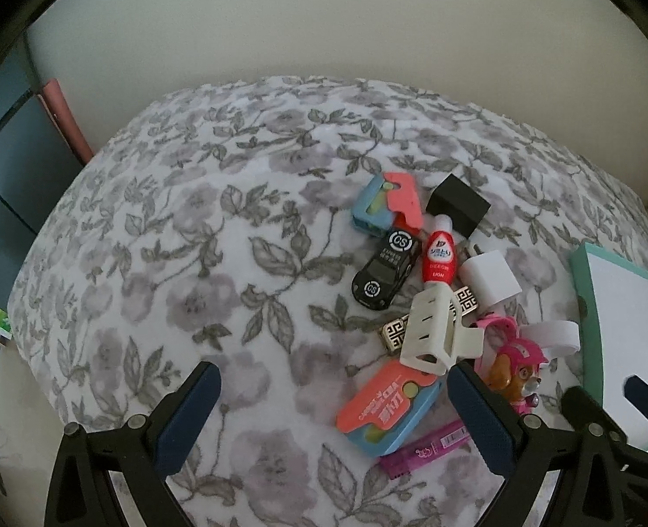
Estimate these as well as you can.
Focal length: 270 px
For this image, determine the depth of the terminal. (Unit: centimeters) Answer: I don't see the terminal anywhere in the frame.
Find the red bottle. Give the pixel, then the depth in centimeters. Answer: column 439, row 258, 19.1cm
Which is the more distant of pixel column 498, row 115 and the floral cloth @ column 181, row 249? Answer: pixel column 498, row 115
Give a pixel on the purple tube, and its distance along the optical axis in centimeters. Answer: column 425, row 453, 13.0cm
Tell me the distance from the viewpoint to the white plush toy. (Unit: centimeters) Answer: There isn't a white plush toy in this view.
